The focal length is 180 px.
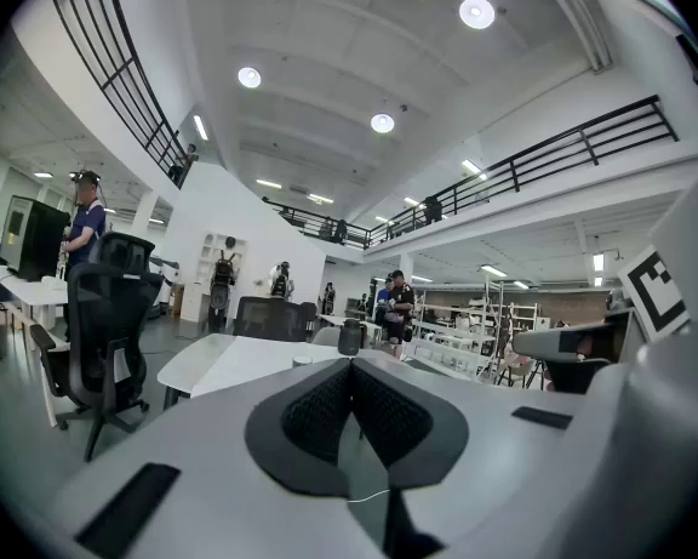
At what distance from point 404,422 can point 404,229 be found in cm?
490.6

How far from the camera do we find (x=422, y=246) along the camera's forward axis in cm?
366.9

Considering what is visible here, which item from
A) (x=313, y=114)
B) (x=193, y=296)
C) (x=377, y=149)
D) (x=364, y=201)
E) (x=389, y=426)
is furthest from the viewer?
(x=364, y=201)

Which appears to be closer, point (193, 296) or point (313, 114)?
point (193, 296)

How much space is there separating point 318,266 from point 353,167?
135.73 inches

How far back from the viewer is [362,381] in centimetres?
9.6

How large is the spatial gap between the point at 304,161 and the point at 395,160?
282.3 centimetres

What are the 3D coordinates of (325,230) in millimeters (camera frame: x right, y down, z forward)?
(-711, -1453, 5337)

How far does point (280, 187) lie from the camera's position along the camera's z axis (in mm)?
5500

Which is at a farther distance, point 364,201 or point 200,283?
point 364,201

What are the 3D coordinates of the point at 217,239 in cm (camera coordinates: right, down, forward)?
(-260.5, -77.5, 312.8)

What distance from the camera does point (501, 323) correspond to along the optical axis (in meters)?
2.622

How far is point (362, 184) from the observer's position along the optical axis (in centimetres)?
578.3

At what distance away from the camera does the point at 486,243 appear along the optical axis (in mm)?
2678

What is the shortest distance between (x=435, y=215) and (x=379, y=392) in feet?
14.192

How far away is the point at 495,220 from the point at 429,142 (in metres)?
2.368

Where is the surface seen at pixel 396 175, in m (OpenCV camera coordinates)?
(1.282, -2.789, 4.390)

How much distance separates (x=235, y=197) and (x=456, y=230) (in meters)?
4.370

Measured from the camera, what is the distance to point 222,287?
8.736 ft

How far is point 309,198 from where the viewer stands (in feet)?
19.273

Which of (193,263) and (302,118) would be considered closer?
(193,263)

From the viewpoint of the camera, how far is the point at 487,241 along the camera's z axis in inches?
103.29

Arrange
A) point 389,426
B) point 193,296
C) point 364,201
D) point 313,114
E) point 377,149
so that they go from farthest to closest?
point 364,201 > point 377,149 > point 313,114 > point 193,296 > point 389,426
